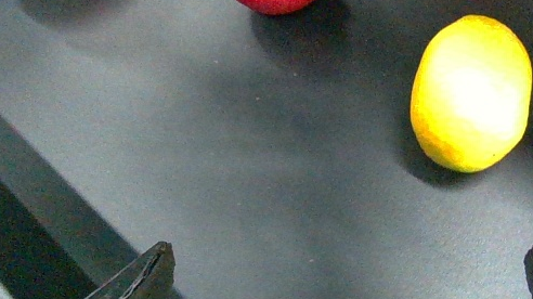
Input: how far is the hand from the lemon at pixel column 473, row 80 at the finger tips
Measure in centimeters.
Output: Looks like 12.6 cm.
